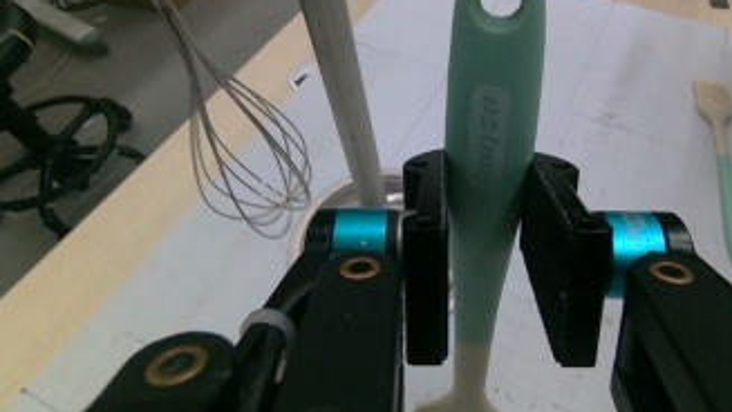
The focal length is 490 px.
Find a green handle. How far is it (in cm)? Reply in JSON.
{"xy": [495, 52], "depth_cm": 8.6}
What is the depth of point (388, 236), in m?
0.077
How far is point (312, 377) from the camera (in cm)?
4.9
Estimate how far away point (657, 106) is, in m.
0.470
